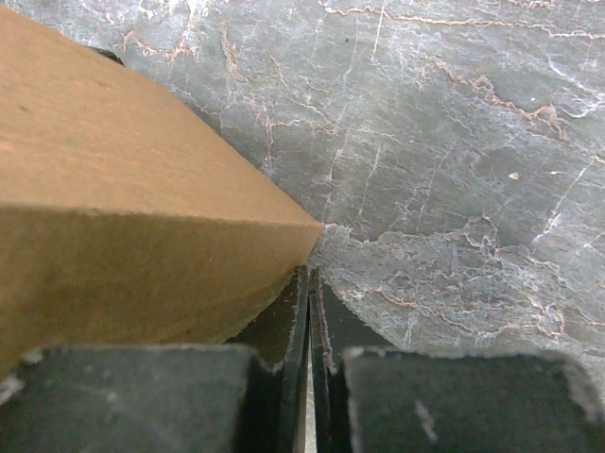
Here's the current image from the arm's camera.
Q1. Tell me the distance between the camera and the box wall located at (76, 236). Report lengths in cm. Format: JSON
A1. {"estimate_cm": 5.6}

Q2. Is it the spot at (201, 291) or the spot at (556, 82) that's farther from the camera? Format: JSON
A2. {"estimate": "spot at (556, 82)"}

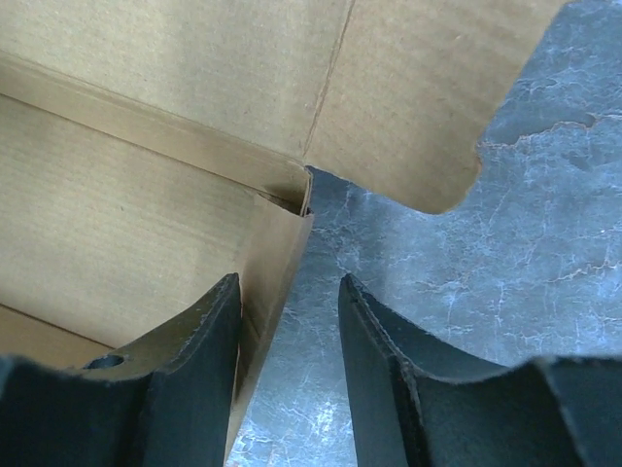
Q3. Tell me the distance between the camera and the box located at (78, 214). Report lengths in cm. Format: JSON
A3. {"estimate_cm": 17.6}

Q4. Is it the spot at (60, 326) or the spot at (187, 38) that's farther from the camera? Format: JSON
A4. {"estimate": "spot at (60, 326)"}

